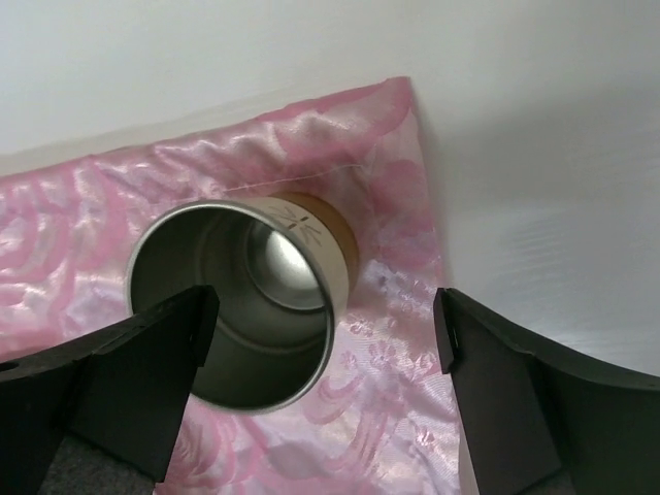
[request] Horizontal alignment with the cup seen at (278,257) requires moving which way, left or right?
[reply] left
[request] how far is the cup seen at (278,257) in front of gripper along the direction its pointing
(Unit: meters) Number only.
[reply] 0.047
